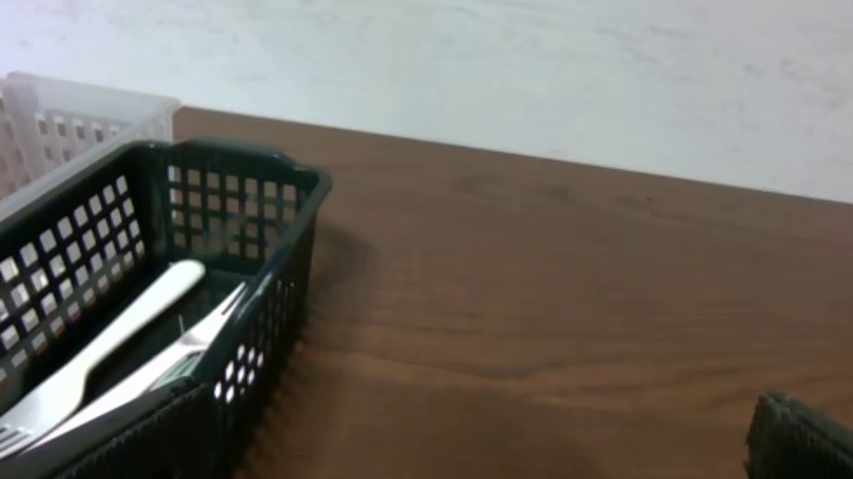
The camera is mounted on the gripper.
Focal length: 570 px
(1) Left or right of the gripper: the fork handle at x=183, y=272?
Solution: left
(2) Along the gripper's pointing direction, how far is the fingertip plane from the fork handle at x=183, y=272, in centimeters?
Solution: 23.9
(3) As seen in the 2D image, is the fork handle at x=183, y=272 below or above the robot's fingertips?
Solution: above
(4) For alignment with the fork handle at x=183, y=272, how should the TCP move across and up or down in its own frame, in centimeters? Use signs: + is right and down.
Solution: -18.9, 10.5
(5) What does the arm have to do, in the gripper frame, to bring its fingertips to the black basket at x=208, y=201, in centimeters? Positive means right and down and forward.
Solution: -17.2, 6.3, 25.5
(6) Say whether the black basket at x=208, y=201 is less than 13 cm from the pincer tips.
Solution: no
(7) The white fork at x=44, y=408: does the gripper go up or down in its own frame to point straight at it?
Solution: down
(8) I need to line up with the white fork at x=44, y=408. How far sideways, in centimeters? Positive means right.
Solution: -20.5
